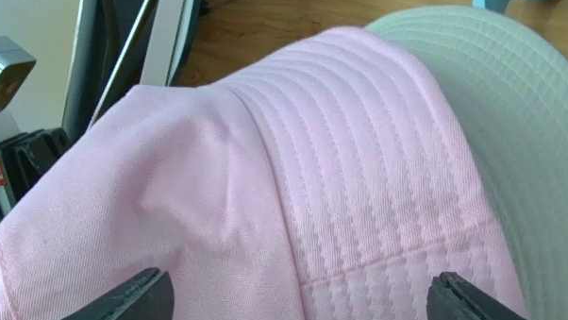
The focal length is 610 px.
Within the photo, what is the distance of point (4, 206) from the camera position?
0.35 meters

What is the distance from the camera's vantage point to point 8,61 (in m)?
0.34

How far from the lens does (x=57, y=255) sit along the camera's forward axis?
0.17m

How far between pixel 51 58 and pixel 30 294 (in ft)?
2.48

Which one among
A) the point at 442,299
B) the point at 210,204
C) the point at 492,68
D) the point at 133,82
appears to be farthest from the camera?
the point at 133,82

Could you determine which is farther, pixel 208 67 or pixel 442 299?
pixel 208 67

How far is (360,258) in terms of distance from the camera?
172 millimetres

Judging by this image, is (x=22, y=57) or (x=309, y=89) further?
(x=22, y=57)

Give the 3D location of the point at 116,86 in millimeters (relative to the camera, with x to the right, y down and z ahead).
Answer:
(-167, -72, 620)

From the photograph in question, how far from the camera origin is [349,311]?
171mm

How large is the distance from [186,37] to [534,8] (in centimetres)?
27.5

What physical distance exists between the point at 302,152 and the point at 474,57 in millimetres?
112

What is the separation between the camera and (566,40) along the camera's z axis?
454 mm

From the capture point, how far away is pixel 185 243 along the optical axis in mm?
182

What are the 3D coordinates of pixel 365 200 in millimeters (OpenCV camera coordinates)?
(24, 12, 176)

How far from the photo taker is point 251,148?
19.3 cm

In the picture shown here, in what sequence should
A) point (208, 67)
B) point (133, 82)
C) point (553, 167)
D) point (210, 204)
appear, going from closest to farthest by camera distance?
point (210, 204) → point (553, 167) → point (133, 82) → point (208, 67)

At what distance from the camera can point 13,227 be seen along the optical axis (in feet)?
0.58

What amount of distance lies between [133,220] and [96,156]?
0.085ft

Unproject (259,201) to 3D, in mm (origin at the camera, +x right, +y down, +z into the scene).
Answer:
(-7, 13, 183)

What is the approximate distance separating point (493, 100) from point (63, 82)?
749 mm

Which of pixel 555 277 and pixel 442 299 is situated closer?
pixel 442 299

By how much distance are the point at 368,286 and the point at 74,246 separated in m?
0.09
